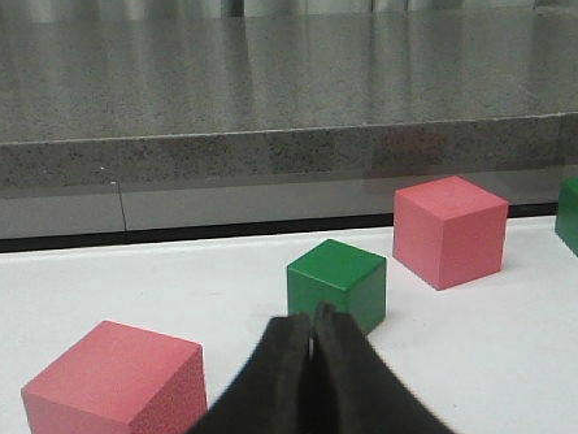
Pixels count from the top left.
quick q: the point at (396, 330) under 30 inches from the cam?
[A] No [B] Yes

B

closest to cam between the green cube at (338, 282) and the point at (221, 286)?
[A] the green cube at (338, 282) [B] the point at (221, 286)

A

I want to know how far the point at (39, 273) is from the camera.
[A] 10.2 inches [B] 20.0 inches

B

